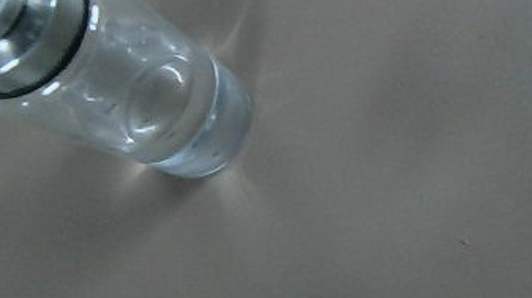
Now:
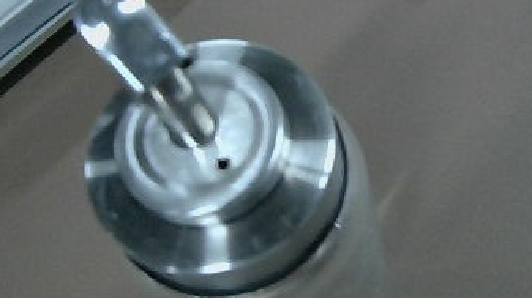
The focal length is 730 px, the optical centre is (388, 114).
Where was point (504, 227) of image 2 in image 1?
[331, 31]
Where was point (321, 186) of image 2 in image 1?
[52, 6]
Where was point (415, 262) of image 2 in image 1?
[265, 72]
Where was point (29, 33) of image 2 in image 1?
out of view
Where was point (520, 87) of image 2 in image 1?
out of view
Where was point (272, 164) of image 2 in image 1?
out of view
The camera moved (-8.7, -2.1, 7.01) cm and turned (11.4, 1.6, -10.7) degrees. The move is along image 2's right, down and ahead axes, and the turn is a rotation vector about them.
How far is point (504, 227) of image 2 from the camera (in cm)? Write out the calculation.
Match in image 1: (331, 31)
Lens distortion: small
With the camera's turn undone = (331, 31) rotated by (-11.4, -1.6, 10.7) degrees = (314, 165)
Parallax in x = 314 - 504 = -190 px
Pixels from centre = 314 - 388 = -74 px
Depth = (focal length * move right - pixels from centre * move ahead) / parallax = (730 * (-8.7) - (-74) * 7.01) / (-190) = (-6351 - (-518.74)) / (-190) = -5832.26 / (-190) = 30.7 cm
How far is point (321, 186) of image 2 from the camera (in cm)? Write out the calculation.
Match in image 1: (52, 6)
Lens distortion: small
With the camera's turn undone = (52, 6) rotated by (-11.4, -1.6, 10.7) degrees = (46, 89)
Parallax in x = 46 - 321 = -275 px
Pixels from centre = 46 - 388 = -342 px
Depth = (focal length * move right - pixels from centre * move ahead) / parallax = (730 * (-8.7) - (-342) * 7.01) / (-275) = (-6351 - (-2397.42)) / (-275) = -3953.58 / (-275) = 14.4 cm
